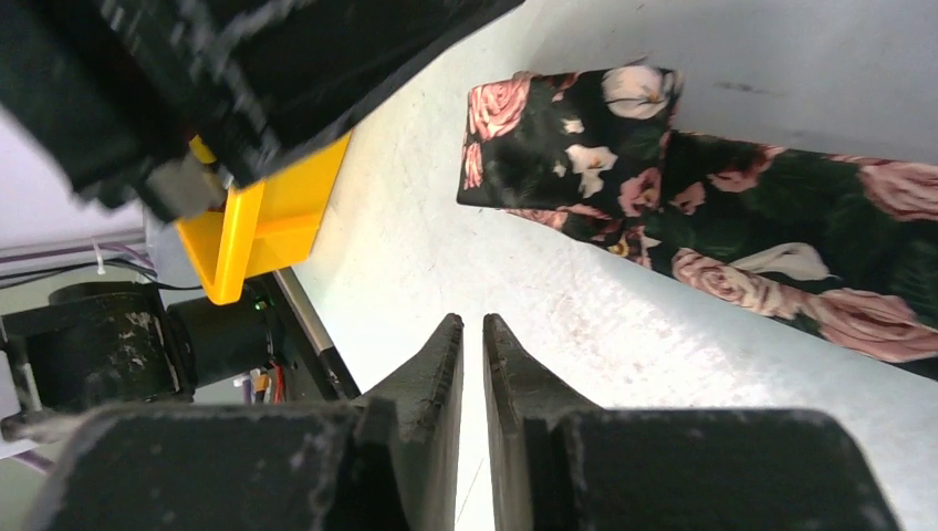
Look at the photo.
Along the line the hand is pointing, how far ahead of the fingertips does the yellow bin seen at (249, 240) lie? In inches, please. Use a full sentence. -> The fingertips would draw level with the yellow bin after a forward move of 3.4 inches.
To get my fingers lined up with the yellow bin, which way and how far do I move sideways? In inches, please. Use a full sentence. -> The sideways correction needed to align the end effector with the yellow bin is 4.6 inches left.
